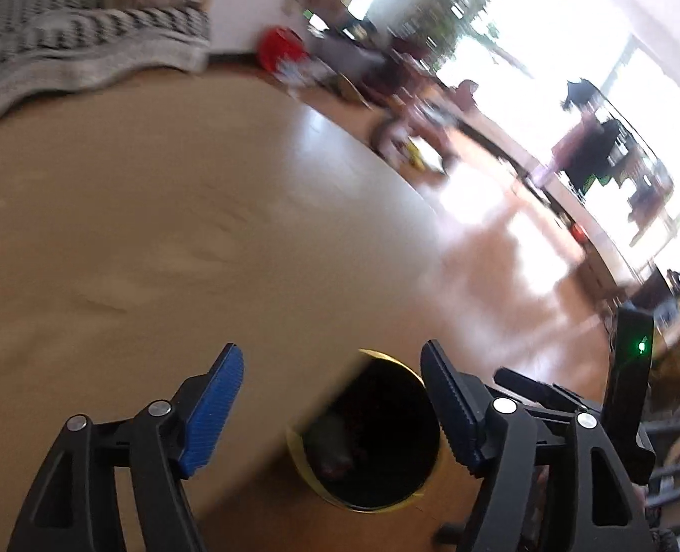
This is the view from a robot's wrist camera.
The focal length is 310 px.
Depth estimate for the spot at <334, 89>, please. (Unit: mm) 1949
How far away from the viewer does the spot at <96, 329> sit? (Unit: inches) 6.2
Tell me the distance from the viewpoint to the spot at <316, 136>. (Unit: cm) 42.6
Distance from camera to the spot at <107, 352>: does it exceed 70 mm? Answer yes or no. yes
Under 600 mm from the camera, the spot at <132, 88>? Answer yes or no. yes
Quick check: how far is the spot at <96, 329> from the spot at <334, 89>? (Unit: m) 2.274
